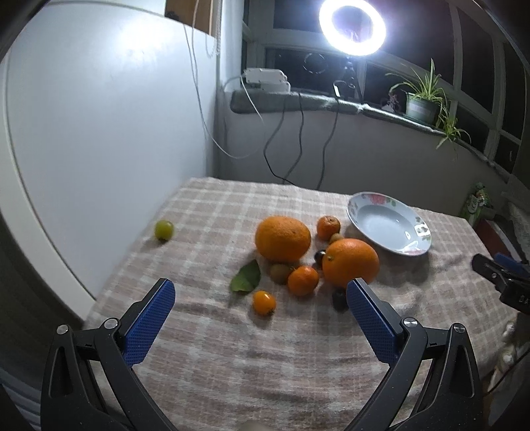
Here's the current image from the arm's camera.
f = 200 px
From the lens, the empty flowered plate is about 36.5 cm away.
The distance between the lens and the green fruit is 29.0 cm.
The width of the tiny orange kumquat is 2.6 cm.
From the empty flowered plate seen at (360, 202) to the tiny orange kumquat seen at (264, 302) it is 27.7 cm.
The z-distance from the camera to the green leaf is 25.1 cm.
